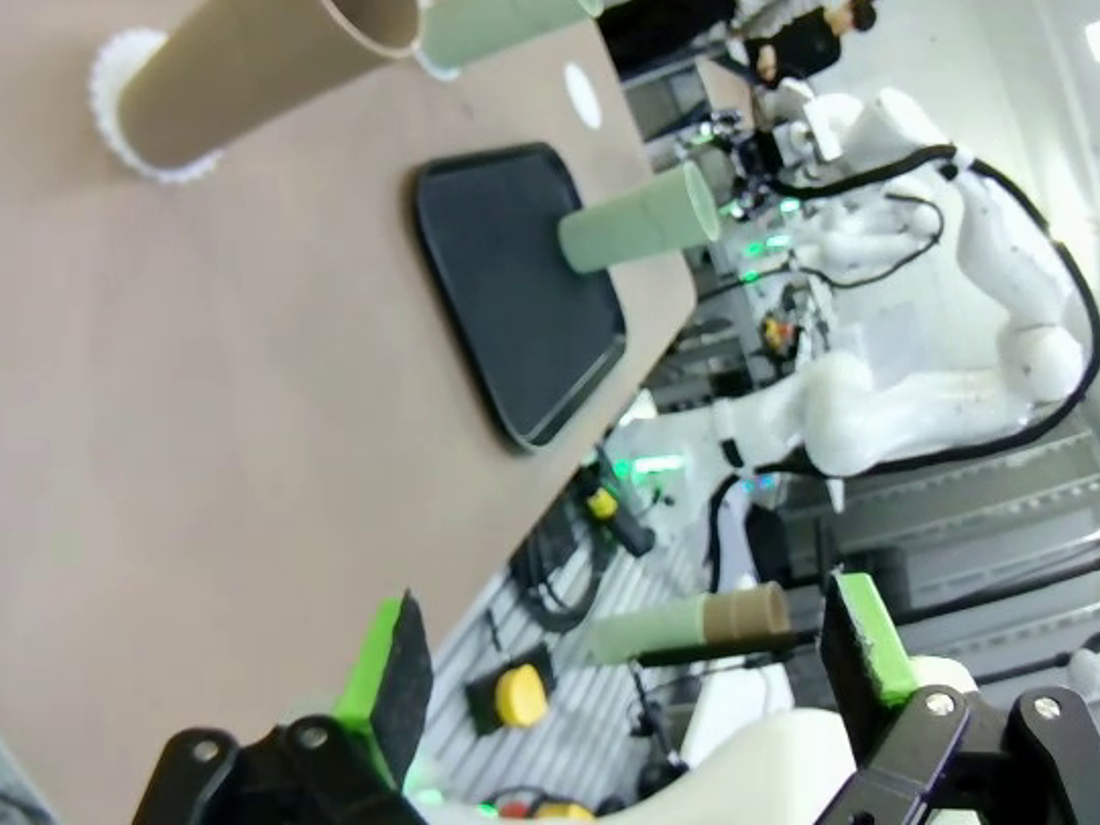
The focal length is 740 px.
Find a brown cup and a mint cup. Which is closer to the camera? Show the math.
Brown cup: at (316, 11), depth ≈ 27.0 cm
Mint cup: at (663, 216), depth ≈ 74.5 cm
Comparison: 27.0 < 74.5
Answer: brown cup
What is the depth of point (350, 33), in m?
0.281
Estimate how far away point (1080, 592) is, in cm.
302.7
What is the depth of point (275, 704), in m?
0.335
